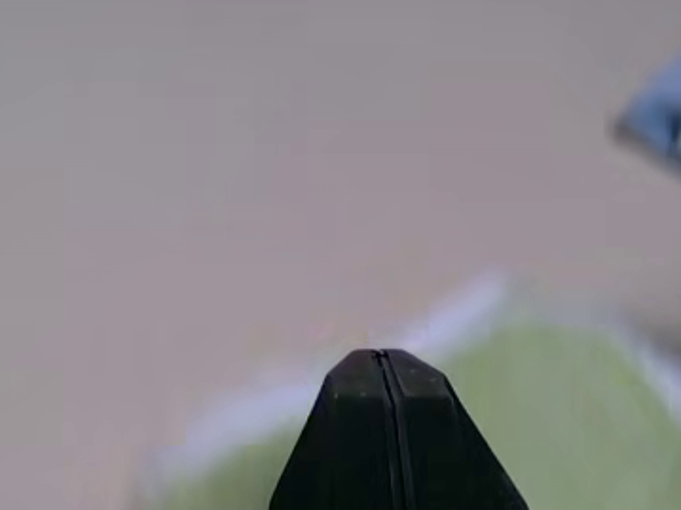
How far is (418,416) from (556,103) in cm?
33.5

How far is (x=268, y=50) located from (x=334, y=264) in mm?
168

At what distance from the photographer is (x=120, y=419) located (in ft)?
0.725

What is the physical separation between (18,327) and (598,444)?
194 millimetres

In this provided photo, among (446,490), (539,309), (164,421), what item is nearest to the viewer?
(446,490)

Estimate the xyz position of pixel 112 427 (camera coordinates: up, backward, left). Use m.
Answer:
(-0.052, -0.219, 0.068)

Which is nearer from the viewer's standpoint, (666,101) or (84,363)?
(84,363)

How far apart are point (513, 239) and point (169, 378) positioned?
15.2 centimetres

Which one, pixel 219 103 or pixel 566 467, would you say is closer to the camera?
pixel 566 467

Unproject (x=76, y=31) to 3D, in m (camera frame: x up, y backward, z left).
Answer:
(0.119, -0.399, 0.141)

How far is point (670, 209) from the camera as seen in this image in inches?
13.24

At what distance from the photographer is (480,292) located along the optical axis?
0.284 m

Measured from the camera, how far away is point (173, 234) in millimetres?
288

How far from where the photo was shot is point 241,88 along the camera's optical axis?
37.2 centimetres

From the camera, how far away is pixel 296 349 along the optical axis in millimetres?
251

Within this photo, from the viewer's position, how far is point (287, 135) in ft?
1.135

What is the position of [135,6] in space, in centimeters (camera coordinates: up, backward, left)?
(14.0, -42.5, 11.6)

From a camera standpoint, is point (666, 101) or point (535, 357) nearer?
point (535, 357)

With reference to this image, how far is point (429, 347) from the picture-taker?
0.259 metres

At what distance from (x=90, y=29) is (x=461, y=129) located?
8.09 inches

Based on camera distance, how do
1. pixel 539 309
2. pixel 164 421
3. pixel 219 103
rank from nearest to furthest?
pixel 164 421 < pixel 539 309 < pixel 219 103

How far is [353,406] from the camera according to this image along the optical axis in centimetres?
9.2

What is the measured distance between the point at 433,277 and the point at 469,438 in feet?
0.653
